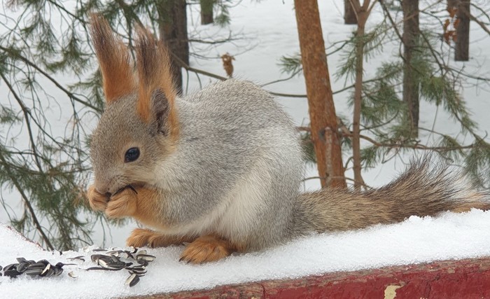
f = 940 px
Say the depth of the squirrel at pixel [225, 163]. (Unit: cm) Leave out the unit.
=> 59
